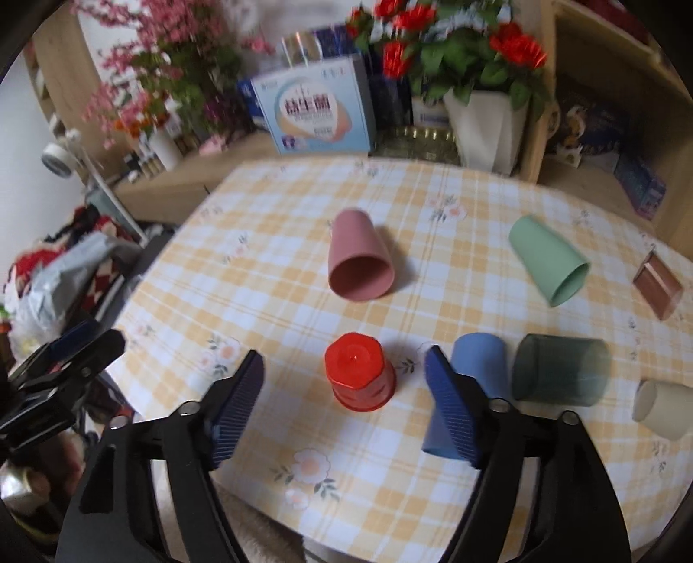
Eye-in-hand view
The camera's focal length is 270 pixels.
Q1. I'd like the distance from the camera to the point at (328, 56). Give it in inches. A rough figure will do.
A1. 19

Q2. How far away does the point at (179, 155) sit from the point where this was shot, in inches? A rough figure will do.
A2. 37

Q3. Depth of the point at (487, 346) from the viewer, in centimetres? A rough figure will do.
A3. 20

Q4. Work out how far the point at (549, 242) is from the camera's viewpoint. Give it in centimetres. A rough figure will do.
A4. 23

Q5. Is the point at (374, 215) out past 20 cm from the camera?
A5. Yes.

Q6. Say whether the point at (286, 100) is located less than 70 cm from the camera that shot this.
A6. Yes.

